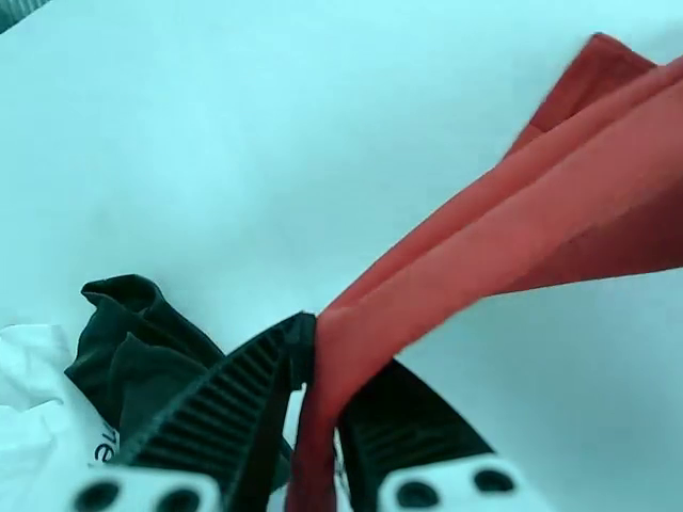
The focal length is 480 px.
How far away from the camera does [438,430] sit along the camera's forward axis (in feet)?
0.290

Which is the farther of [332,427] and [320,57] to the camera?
[320,57]

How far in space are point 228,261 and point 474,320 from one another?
15.8 cm

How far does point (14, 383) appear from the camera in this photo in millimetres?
313

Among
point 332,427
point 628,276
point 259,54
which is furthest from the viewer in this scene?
point 259,54

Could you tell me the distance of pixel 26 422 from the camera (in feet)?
0.969

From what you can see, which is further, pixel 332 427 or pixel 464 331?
pixel 464 331

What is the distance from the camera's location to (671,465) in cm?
25.1

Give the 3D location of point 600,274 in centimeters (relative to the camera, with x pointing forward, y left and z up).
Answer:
(26.0, -13.9, -0.9)

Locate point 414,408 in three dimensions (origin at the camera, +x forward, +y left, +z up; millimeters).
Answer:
(95, -14, -30)

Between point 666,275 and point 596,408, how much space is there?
0.259 feet

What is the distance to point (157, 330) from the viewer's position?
1.001ft

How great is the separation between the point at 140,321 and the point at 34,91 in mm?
196

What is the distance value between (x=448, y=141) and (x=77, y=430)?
0.953ft

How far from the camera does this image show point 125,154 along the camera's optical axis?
1.092ft

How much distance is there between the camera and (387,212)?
288 millimetres

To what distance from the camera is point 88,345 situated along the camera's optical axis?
0.327 m

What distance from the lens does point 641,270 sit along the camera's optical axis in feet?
0.833

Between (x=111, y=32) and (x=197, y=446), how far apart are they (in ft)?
1.123

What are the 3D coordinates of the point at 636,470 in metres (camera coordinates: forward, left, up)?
(0.256, -0.157, -0.114)

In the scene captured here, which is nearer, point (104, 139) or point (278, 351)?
point (278, 351)

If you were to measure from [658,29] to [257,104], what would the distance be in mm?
228

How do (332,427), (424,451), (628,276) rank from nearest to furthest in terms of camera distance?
(424,451), (332,427), (628,276)
